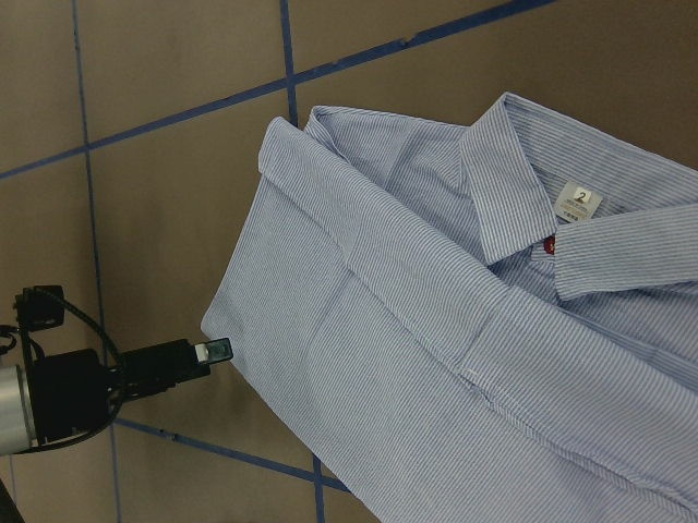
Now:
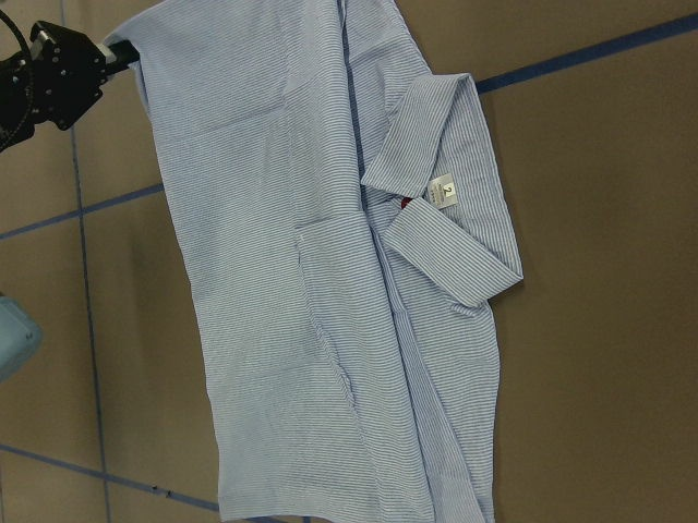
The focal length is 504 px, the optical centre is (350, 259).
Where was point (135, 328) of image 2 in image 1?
[143, 269]
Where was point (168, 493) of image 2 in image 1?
[174, 437]
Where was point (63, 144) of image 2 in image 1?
[69, 75]
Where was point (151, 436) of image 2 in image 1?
hidden
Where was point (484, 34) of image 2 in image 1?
out of view
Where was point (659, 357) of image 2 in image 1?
out of view
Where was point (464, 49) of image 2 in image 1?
out of view
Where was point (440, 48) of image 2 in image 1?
out of view
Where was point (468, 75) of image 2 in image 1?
out of view
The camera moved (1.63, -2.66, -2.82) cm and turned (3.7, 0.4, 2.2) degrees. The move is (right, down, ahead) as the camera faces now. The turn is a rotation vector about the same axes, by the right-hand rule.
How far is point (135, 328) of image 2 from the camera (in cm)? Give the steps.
Match in image 1: (143, 269)
Lens distortion: small
Corrected for the turn = (143, 269) rotated by (-3.7, -0.4, -2.2) degrees = (139, 310)
Shift in y = 310 - 328 = -18 px
Pixels from centre = 310 - 259 = 51 px
Depth = (focal length × move down - pixels from centre × move ahead) / shift = (504 × (-2.66) - 51 × (-2.82)) / (-18) = (-1340.64 - (-143.82)) / (-18) = -1196.82 / (-18) = 66.5 cm
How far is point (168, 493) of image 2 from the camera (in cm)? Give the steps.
Match in image 1: (174, 437)
Lens distortion: small
Corrected for the turn = (174, 437) rotated by (-3.7, -0.4, -2.2) degrees = (173, 482)
Shift in y = 482 - 493 = -11 px
Pixels from centre = 482 - 259 = 223 px
Depth = (focal length × move down - pixels from centre × move ahead) / shift = (504 × (-2.66) - 223 × (-2.82)) / (-11) = (-1340.64 - (-628.86)) / (-11) = -711.78 / (-11) = 64.7 cm
